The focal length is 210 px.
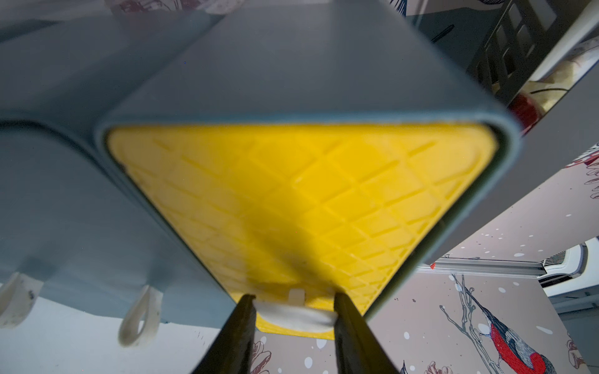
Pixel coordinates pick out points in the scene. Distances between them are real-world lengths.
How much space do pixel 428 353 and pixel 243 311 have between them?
76.3cm

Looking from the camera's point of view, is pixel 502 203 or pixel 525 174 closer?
pixel 525 174

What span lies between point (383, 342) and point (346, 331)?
0.703 metres

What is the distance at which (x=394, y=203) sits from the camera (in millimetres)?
50

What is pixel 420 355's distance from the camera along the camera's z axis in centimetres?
59.1

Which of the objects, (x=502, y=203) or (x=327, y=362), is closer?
(x=502, y=203)

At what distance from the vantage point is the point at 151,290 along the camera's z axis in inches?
4.15

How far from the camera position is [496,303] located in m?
0.653

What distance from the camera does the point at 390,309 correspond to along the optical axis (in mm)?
657

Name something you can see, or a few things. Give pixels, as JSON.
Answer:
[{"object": "rounded teal shell", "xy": [292, 64]}]

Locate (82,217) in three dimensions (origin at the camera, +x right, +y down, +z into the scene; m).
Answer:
(-0.065, 0.010, 0.064)

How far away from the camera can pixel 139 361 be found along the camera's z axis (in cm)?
24.2

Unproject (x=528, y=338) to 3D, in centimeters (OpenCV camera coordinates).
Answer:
(66.8, 41.9, 60.1)

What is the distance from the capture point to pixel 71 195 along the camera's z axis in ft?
0.182

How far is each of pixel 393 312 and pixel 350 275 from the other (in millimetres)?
728

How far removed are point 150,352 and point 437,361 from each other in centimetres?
70.9

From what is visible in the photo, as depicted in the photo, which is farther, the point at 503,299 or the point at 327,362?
the point at 503,299

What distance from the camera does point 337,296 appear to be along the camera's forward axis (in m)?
0.089
